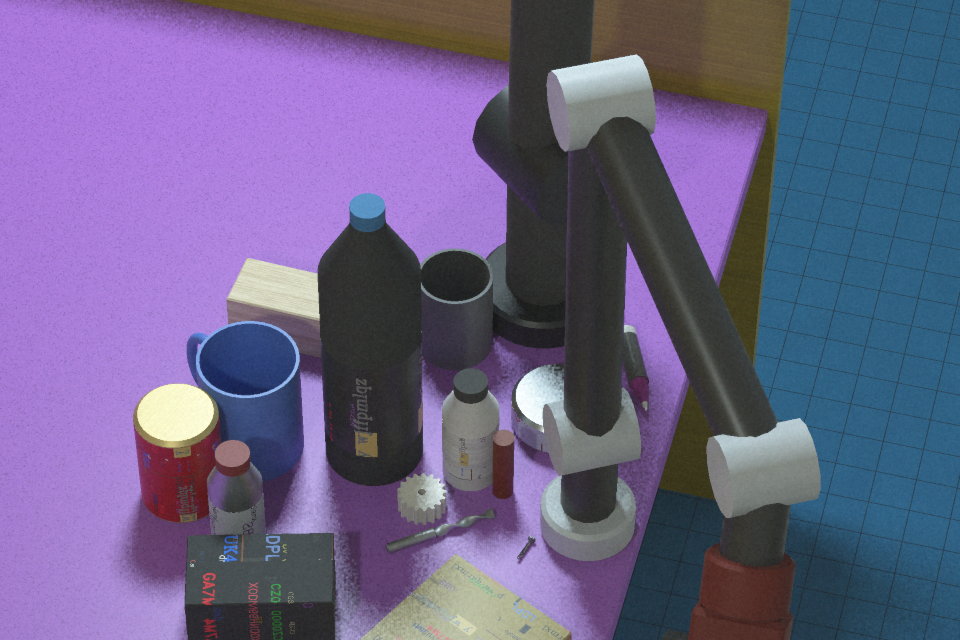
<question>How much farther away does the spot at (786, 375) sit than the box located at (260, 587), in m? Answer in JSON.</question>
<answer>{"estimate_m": 1.08}</answer>
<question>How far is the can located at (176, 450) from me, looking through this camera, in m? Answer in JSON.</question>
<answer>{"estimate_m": 2.80}</answer>
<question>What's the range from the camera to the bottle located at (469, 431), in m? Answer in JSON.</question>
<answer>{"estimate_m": 2.85}</answer>
